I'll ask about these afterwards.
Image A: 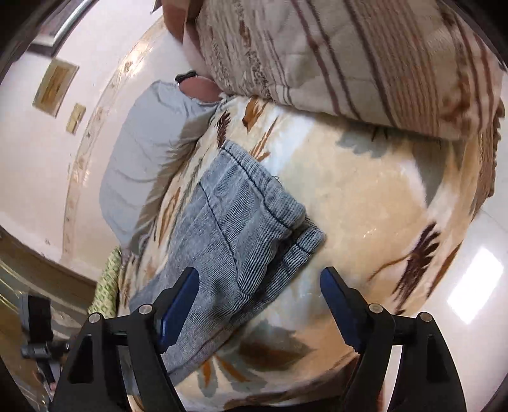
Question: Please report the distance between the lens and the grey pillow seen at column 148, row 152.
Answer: 0.556 m

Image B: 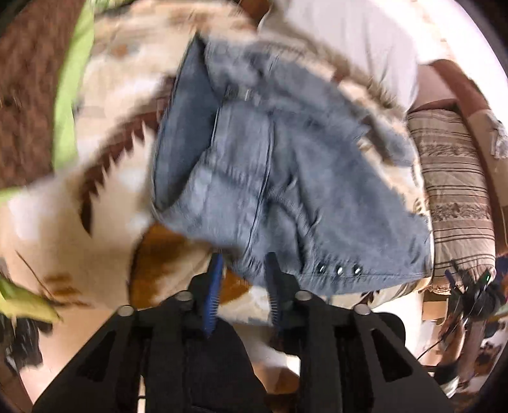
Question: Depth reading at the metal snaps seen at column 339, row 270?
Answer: 0.189 m

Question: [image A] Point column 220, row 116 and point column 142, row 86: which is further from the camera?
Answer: Point column 142, row 86

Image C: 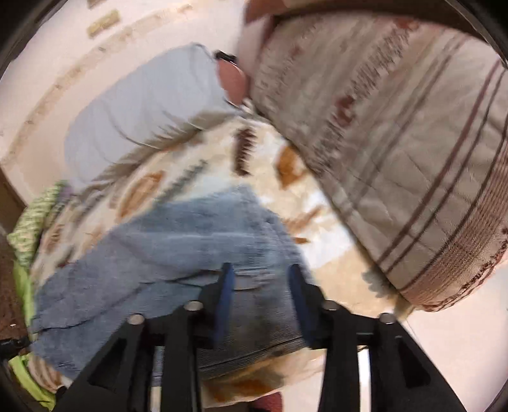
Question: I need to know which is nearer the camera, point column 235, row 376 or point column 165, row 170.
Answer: Point column 235, row 376

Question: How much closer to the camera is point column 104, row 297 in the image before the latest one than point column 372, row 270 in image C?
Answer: 0.048 m

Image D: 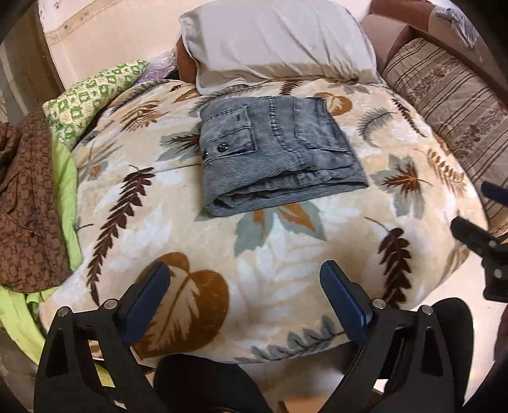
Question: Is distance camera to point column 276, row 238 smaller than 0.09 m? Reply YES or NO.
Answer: NO

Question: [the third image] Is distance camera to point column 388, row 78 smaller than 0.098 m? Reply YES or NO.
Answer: NO

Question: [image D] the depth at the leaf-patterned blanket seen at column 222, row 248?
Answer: 0.213 m

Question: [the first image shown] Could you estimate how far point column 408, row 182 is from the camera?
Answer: 0.084 m

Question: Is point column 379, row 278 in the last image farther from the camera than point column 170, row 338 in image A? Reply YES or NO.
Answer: YES

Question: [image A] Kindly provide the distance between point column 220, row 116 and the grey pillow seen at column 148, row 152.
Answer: 0.284 m

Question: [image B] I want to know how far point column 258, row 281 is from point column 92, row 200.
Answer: 0.166 m

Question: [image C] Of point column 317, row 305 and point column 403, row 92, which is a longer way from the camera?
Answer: Point column 403, row 92

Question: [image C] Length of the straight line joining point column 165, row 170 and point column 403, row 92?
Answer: 0.517 m

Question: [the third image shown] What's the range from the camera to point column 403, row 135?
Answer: 0.146 m

